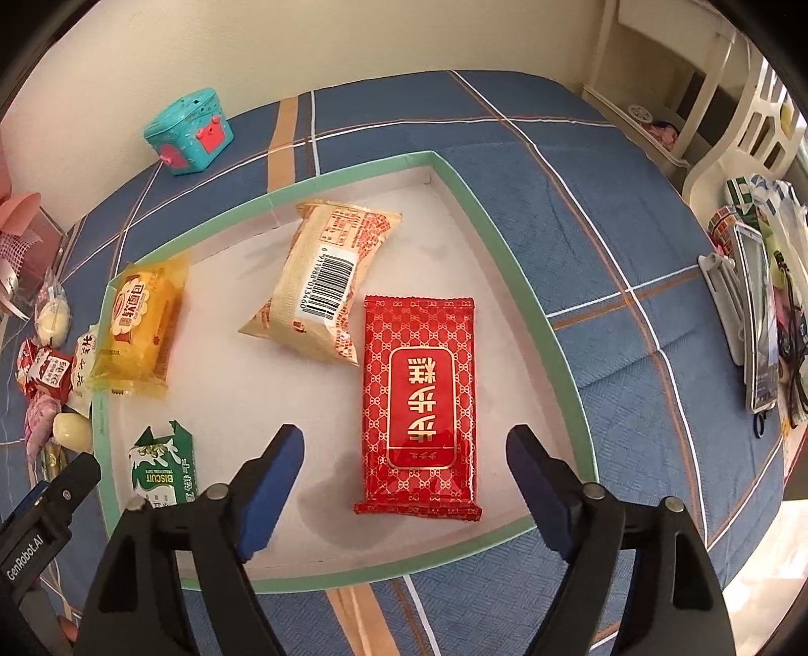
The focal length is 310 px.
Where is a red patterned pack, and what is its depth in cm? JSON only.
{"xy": [419, 442], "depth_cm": 14.0}
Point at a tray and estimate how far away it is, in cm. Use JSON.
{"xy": [234, 388], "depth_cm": 16.5}
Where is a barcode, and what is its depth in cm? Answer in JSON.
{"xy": [326, 292], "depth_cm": 14.2}
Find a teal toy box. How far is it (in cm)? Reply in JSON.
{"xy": [189, 133], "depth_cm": 20.9}
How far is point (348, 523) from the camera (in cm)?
13.8
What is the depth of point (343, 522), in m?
0.139
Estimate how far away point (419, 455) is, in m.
0.138
